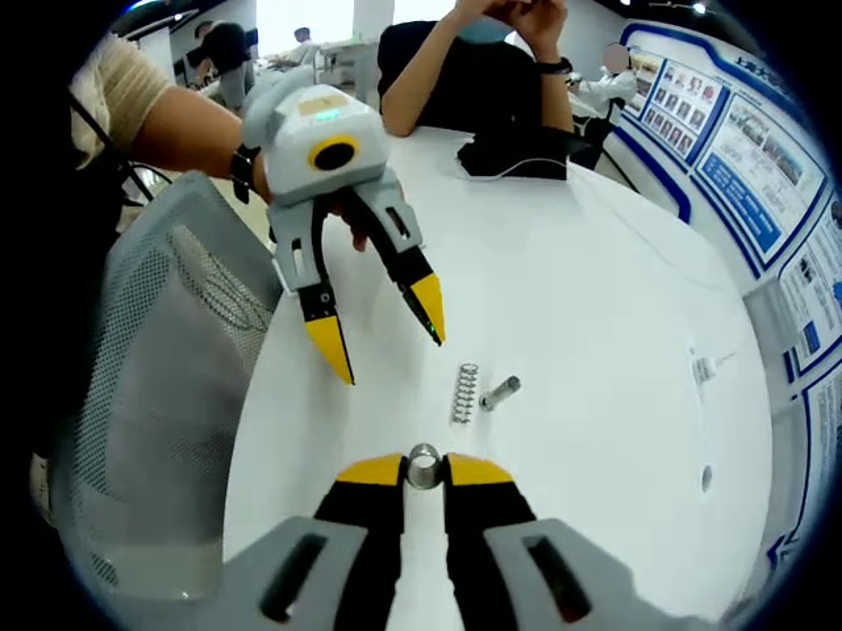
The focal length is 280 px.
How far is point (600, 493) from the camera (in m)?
0.195
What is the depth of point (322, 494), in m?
0.180
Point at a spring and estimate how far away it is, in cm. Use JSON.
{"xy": [469, 371], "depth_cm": 24.1}
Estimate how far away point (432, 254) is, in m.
0.311
